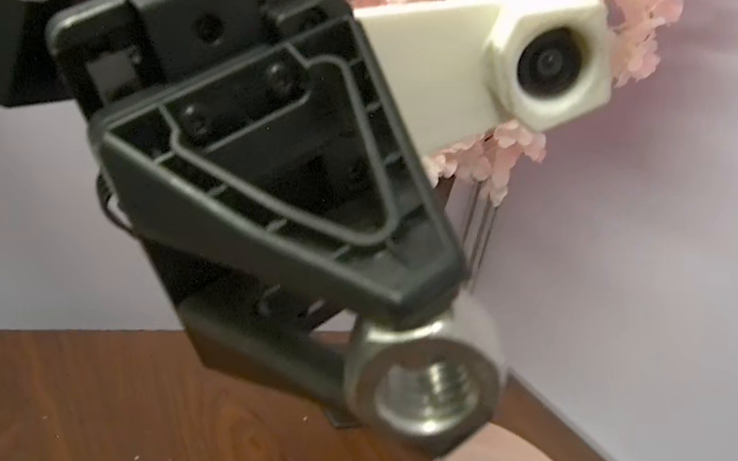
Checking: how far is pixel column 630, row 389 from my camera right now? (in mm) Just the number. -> 728
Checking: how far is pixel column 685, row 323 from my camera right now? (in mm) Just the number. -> 675
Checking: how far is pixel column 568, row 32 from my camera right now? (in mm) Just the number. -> 184
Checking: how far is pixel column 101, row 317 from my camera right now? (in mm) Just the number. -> 717
